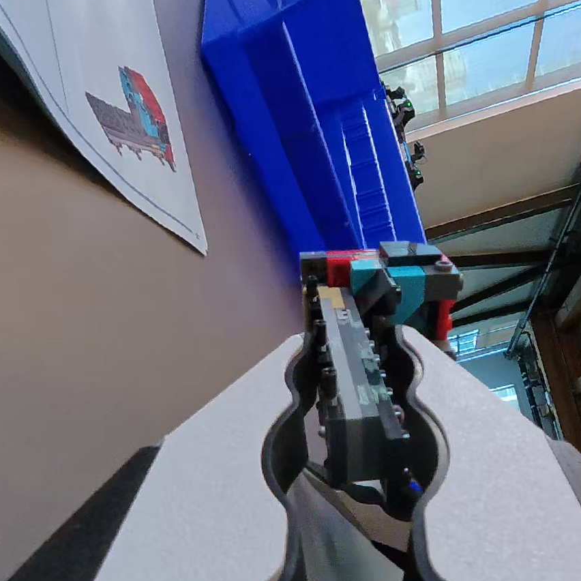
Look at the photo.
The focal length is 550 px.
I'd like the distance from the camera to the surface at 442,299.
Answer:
15 cm
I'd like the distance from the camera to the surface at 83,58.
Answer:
20 cm
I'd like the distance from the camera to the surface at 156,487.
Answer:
8 cm
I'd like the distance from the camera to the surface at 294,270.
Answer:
44 cm
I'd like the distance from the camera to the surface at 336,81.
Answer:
64 cm
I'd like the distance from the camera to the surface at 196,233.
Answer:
26 cm
